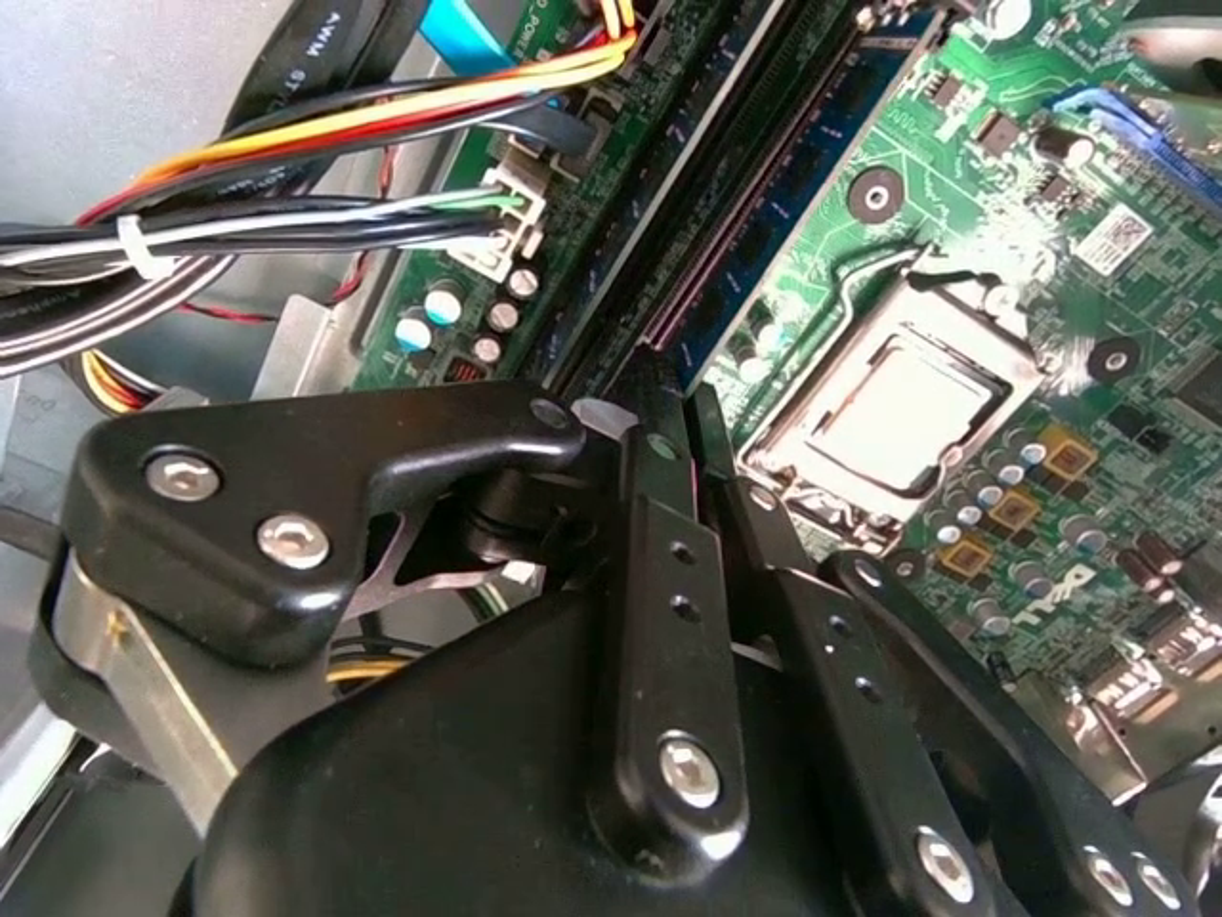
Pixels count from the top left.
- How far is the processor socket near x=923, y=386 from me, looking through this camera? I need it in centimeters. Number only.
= 17.7
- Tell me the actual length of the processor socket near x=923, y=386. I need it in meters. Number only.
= 0.064
